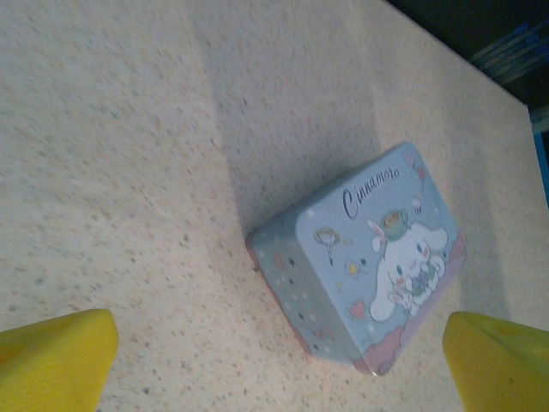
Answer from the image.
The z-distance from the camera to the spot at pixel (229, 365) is twenty-five centimetres.
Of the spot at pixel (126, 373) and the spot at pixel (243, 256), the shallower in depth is the spot at pixel (126, 373).
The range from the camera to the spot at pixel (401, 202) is twenty-eight centimetres.
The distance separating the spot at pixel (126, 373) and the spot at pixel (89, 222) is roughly ten centimetres.
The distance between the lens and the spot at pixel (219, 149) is twenty-nine centimetres.
